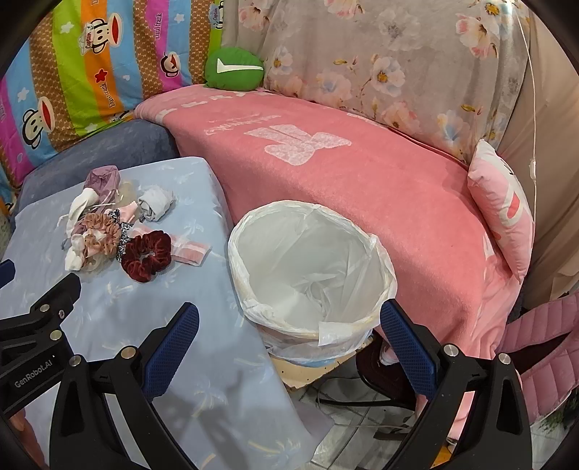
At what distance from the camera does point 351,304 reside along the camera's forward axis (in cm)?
40.5

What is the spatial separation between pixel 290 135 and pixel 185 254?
446 millimetres

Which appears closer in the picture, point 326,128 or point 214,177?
point 214,177

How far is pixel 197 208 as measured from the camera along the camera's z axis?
1.261 feet

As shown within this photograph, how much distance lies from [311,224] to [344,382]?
79.7 centimetres

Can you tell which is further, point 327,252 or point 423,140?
point 423,140

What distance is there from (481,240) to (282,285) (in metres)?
0.512

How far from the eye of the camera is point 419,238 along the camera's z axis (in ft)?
1.168

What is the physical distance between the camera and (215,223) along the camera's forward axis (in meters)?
0.366

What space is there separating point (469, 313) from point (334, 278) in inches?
11.35

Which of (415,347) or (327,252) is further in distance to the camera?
(327,252)

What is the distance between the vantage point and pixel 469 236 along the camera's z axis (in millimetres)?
385

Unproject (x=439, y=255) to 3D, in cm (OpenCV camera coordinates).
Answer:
(26.4, 2.2, 33.5)

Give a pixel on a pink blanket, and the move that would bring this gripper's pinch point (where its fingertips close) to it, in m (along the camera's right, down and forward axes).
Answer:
[362,170], offset (0.165, -0.206, 0.357)

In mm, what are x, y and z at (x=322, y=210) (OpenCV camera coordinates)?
(57, -59, 397)

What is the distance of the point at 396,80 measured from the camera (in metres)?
0.644

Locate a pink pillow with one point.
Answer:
[503, 206]

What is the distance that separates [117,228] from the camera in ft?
0.893

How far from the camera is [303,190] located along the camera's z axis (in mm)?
419
